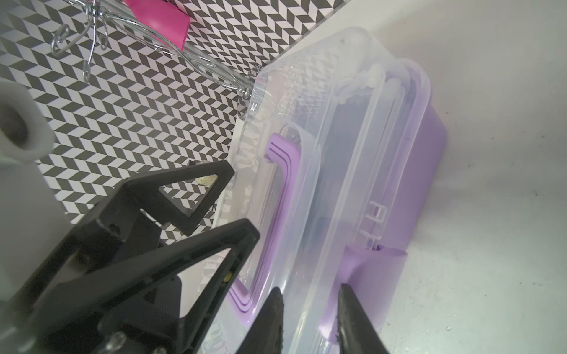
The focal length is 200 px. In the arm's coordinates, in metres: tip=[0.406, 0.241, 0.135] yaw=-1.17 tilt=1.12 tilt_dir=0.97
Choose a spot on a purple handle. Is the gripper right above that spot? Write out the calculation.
Purple handle: pixel (282, 151)
Spot straight below the gripper: (402, 284)
Offset right in the image ≈ -0.018 m
Offset up in the image ≈ 0.083 m
Image right, in the arm's axes = (cos(yaw), sin(yaw)) = (cos(-1.17), sin(-1.17)) = (0.390, -0.921)
Image up, in the arm's axes = (-sin(yaw), cos(yaw)) = (0.921, 0.390)
Move = offset right · image right + offset up · image up = -0.018 · (0.390, -0.921) + 0.083 · (0.921, 0.390) = (0.069, 0.049) m
New position = tip + move = (0.406, 0.241) + (0.069, 0.049) = (0.475, 0.290) m
Distance to move = √(0.069² + 0.049²) = 0.085 m
Lined up (within 0.02 m)? 0.085 ≥ 0.02, so no
